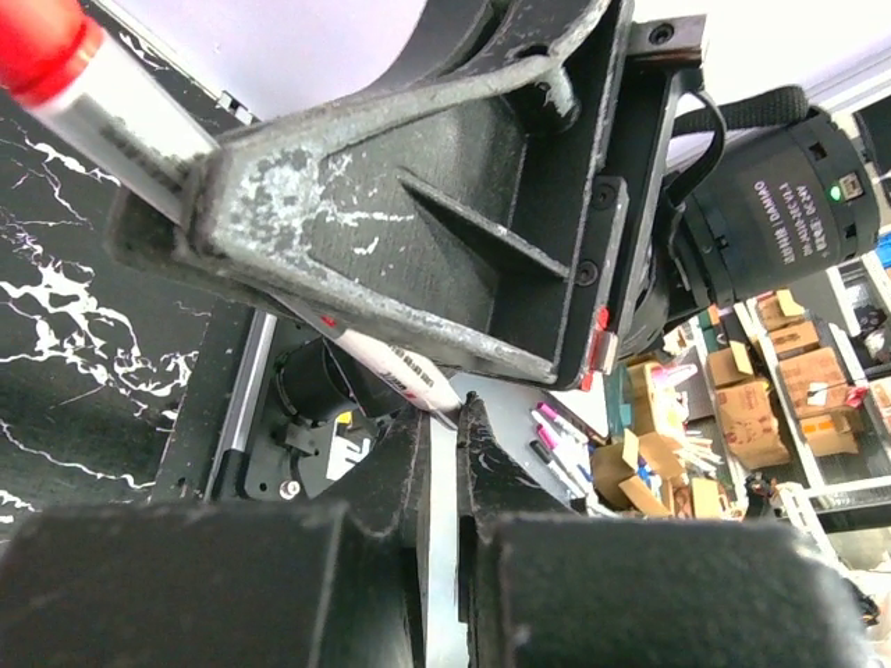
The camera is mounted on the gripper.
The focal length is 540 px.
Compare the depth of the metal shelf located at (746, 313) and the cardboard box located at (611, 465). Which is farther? the metal shelf
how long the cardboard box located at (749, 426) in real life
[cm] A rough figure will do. roughly 51 cm
